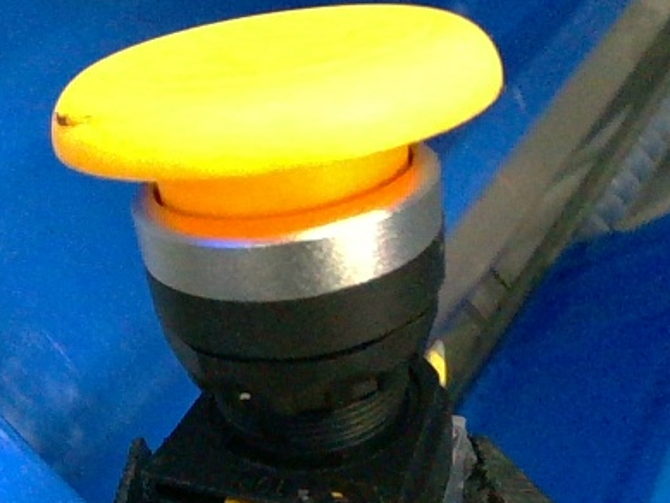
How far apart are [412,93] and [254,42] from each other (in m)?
0.02

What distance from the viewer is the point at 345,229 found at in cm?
6.4

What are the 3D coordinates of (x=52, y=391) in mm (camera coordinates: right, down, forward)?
(-140, 70, 325)

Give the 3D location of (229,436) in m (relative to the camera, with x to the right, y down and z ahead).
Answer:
(-0.012, 0.022, 0.079)

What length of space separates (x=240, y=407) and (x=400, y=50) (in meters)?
0.04

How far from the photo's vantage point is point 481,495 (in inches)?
3.23

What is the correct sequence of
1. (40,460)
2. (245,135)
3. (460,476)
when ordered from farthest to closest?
(40,460) → (460,476) → (245,135)

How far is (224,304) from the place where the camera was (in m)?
0.07

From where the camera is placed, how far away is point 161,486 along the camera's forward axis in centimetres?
7.7

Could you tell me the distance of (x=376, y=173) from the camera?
0.07 m

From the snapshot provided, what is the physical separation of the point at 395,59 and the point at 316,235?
1.8cm

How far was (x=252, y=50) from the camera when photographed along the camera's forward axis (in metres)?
0.07

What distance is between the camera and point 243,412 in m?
0.07

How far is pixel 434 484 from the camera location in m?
0.08

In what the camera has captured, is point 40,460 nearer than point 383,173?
No

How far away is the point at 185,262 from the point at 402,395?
3.2 centimetres

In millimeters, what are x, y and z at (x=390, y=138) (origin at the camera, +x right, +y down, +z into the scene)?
(5, -10, 62)

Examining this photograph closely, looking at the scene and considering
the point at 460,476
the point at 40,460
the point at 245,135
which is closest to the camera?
the point at 245,135

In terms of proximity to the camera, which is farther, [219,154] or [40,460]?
[40,460]

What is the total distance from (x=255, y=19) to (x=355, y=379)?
0.145 feet

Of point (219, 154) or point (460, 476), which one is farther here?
point (460, 476)

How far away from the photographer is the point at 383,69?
6.3 cm
